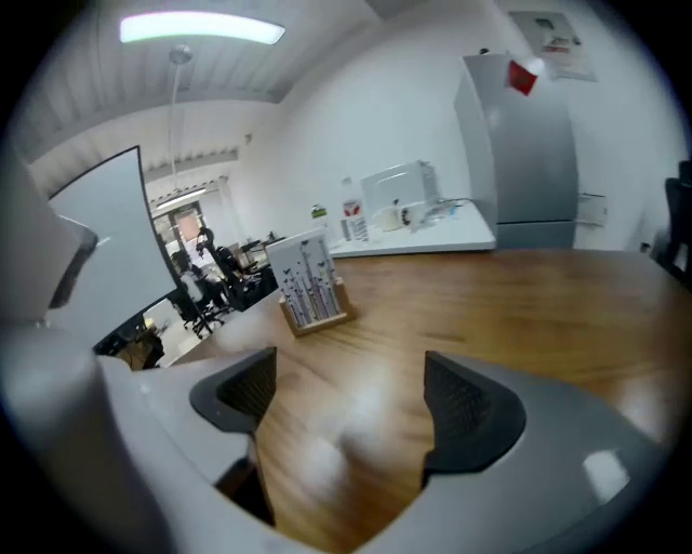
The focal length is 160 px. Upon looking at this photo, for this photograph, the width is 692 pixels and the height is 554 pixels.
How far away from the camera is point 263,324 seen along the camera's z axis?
309mm

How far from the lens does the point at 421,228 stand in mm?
537

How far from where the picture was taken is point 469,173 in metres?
0.906

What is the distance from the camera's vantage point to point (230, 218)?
3.753 meters

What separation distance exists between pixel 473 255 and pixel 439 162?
118.6cm

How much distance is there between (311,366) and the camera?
184 mm

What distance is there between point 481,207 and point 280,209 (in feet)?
8.761

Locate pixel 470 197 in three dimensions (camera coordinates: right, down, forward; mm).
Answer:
(944, -581, 1011)

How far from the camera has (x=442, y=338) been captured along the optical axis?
16.2cm

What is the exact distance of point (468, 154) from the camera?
801 millimetres

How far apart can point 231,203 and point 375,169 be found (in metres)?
4.164

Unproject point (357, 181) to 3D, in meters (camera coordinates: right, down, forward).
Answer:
(0.098, -0.945, 1.545)

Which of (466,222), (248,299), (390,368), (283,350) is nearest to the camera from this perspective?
(390,368)

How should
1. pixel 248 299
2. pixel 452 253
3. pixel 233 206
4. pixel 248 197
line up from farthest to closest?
pixel 233 206 → pixel 248 197 → pixel 248 299 → pixel 452 253

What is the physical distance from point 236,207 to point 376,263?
4741mm

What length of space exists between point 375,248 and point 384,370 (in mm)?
377

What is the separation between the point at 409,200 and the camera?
653mm

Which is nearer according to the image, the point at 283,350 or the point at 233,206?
the point at 283,350

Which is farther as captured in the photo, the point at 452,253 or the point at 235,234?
the point at 235,234

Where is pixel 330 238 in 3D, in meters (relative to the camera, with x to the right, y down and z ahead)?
(-0.077, -0.154, 0.712)

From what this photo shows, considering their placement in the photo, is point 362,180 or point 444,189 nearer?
point 362,180

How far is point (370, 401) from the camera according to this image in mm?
126

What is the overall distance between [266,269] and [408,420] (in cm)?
150.5
